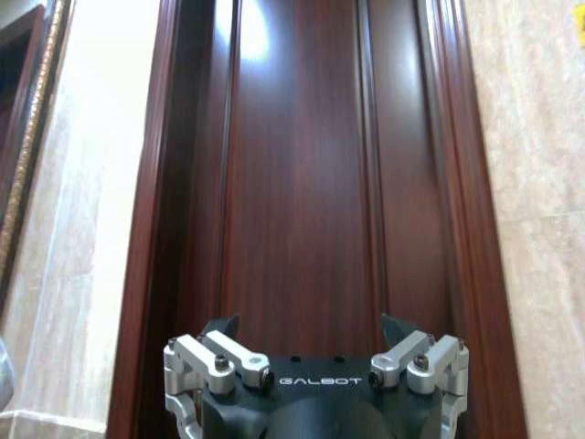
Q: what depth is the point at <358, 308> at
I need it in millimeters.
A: about 616 mm
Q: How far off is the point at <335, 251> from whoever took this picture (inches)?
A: about 26.2 in
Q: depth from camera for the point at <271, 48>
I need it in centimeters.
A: about 87.5 cm
